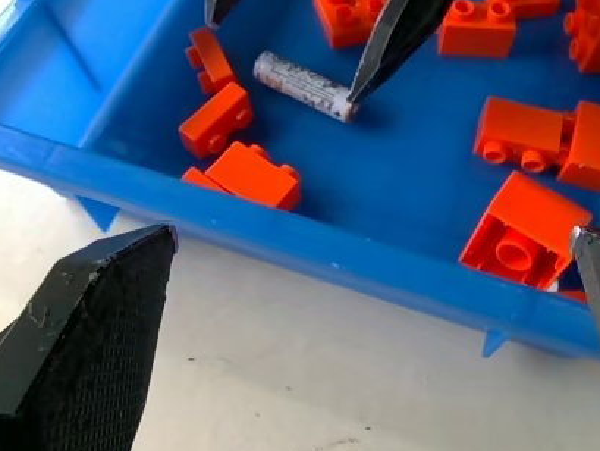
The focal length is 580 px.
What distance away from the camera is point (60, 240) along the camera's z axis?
218 mm

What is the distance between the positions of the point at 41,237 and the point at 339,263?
4.92 inches

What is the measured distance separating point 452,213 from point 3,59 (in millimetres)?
163

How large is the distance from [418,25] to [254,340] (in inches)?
4.74

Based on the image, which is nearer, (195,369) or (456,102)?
(195,369)

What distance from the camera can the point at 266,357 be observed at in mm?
199

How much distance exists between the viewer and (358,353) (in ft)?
0.651

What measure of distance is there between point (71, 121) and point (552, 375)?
7.75 inches

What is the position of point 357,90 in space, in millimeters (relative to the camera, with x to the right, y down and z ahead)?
(20, -48, 203)

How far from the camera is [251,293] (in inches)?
8.21

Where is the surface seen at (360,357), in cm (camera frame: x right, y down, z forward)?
(2.0, 4.5, 19.8)

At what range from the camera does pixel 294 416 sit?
0.190 m

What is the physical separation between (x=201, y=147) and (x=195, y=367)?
81mm

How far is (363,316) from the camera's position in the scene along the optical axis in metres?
0.204

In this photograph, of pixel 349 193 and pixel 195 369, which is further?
pixel 349 193

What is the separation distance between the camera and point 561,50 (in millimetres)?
246

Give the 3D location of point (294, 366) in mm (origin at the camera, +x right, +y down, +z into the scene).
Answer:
(-2, 47, 197)

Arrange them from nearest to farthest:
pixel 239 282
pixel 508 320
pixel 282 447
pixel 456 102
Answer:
1. pixel 508 320
2. pixel 282 447
3. pixel 239 282
4. pixel 456 102

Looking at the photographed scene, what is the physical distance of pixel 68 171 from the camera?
16.7 centimetres

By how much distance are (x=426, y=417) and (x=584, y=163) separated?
107mm

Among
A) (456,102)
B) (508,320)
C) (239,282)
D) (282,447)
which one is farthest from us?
(456,102)

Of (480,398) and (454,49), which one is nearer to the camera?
(480,398)

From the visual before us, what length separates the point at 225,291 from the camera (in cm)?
20.9
